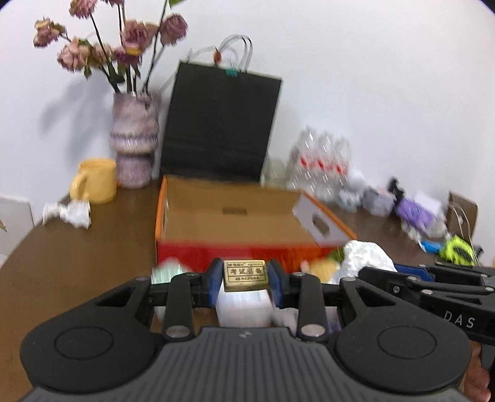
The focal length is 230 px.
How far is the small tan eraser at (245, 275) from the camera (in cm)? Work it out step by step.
Real span ≈ 1.9 cm
Endpoints: (245, 259), (246, 291)
Span in the image = √((246 − 245)² + (291 − 259)²) = 32 px
Depth = focal length × real span ÷ span in the image = 230 × 1.9 ÷ 32 = 13.7 cm
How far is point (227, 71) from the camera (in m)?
0.47
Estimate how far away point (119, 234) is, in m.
0.37
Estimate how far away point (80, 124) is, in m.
0.53
